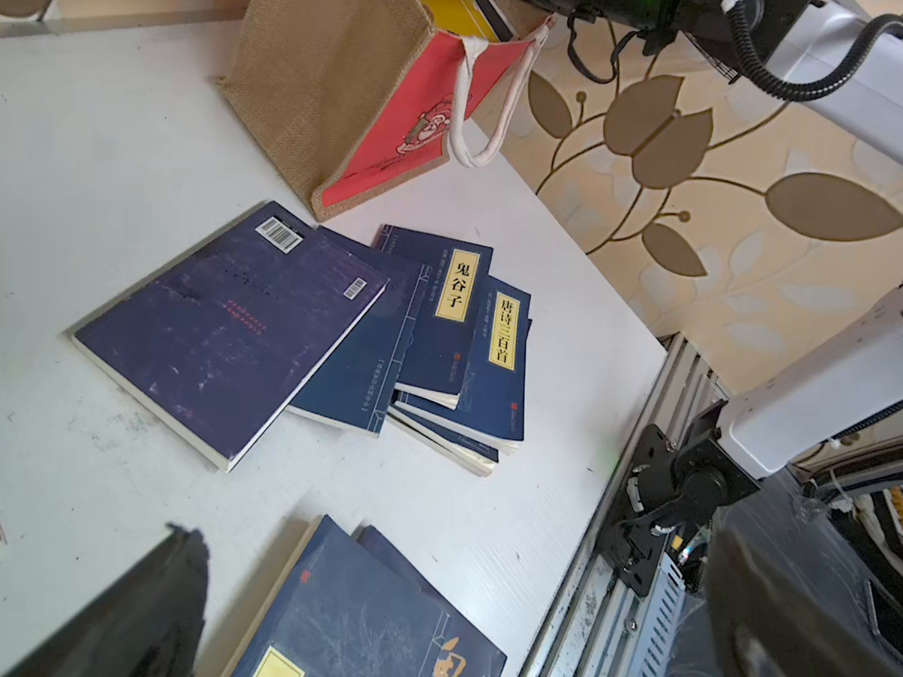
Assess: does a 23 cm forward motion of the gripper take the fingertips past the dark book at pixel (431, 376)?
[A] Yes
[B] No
[B] No
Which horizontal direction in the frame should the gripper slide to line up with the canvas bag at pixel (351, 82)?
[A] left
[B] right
[A] left
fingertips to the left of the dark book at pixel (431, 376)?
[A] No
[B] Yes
[A] No
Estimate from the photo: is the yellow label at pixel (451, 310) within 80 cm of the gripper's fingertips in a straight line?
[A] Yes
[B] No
[A] Yes
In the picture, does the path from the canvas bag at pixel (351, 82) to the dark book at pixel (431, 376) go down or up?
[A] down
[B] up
[A] down
